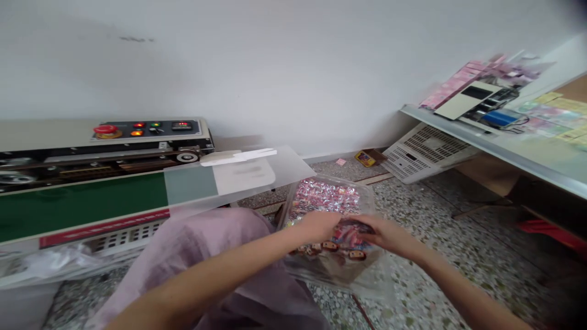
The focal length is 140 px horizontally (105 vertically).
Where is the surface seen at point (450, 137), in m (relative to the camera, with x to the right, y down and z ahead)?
(1.078, -0.239, 0.953)

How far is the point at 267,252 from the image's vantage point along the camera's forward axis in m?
0.22

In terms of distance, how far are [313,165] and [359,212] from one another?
2.259 ft

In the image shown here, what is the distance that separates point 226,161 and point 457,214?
1.92 meters

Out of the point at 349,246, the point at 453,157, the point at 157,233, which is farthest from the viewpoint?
the point at 453,157

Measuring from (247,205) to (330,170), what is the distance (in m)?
0.76

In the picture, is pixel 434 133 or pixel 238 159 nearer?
pixel 238 159

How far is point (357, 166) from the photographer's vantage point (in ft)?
4.37

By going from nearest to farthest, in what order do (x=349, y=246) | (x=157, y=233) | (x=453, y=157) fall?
(x=157, y=233) → (x=349, y=246) → (x=453, y=157)

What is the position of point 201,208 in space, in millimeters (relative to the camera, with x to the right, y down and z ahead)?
(-207, 137, 338)

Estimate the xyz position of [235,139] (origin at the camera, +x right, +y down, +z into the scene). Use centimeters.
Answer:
(-28.2, -17.9, 75.7)

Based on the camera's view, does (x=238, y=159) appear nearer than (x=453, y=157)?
Yes

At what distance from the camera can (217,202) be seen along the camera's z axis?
356 millimetres

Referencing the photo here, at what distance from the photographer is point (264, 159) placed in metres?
0.48

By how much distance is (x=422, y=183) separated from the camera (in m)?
1.40

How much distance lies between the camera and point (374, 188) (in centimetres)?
117.8

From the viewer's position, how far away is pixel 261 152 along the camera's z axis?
49.8 cm

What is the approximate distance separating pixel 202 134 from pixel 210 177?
175 mm

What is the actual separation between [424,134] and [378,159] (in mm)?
417

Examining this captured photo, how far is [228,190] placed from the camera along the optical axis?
14.93 inches

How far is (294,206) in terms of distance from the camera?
56.1 cm

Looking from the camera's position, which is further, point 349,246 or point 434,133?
point 434,133

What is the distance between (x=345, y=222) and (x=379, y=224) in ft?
0.23
